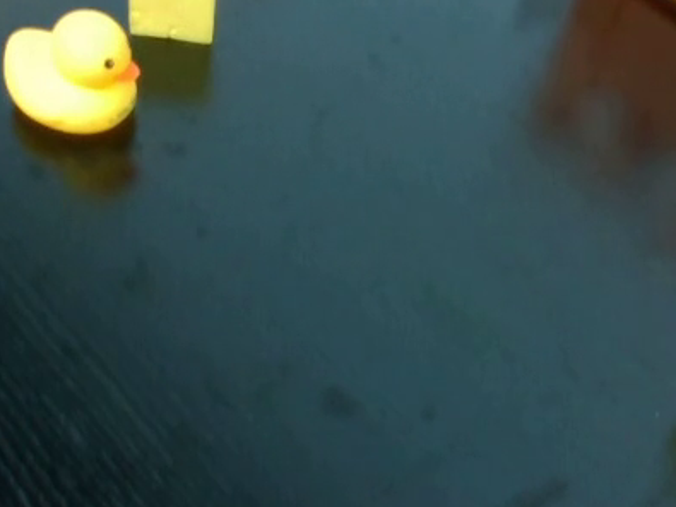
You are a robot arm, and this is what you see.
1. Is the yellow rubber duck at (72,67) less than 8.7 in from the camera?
nope
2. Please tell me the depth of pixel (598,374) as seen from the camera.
15.3 in
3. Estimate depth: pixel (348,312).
15.3 in
